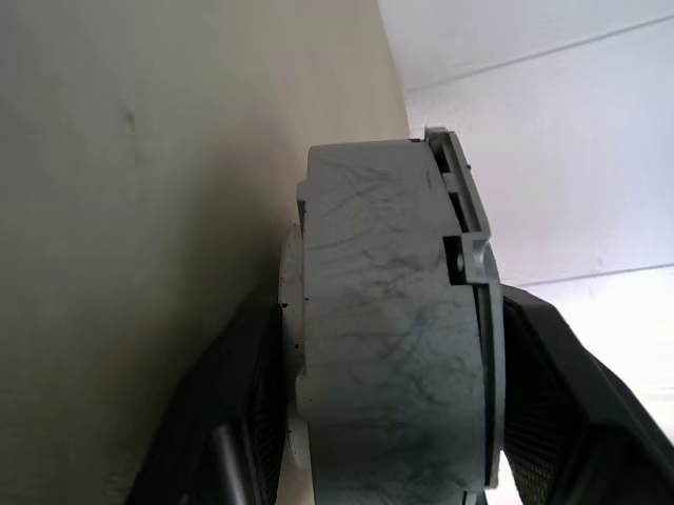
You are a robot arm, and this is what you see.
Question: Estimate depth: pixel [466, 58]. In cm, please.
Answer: 51.3 cm, roughly.

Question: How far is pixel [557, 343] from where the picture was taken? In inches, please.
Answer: Depth: 2.6 in.

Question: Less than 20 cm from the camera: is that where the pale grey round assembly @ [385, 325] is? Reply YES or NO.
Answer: YES

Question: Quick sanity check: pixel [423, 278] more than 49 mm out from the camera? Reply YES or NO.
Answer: YES

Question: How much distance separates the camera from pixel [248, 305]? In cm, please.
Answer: Looks like 8.3 cm.

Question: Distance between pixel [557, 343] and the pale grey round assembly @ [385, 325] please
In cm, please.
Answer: It comes to 2.8 cm.

